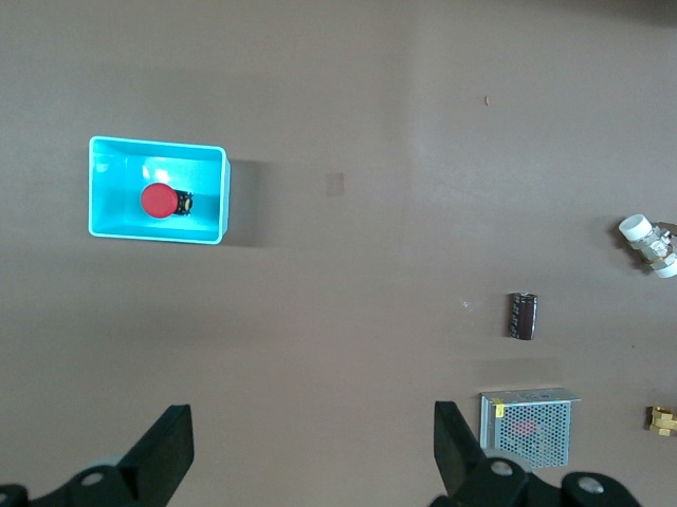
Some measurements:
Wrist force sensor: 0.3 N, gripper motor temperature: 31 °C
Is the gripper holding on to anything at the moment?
No, nothing is held
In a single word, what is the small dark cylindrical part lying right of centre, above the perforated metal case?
Capacitor
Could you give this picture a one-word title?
Components
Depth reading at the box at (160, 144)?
Approx. 443 millimetres.
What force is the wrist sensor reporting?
The wrist sensor is reporting a force of 0.3 N.
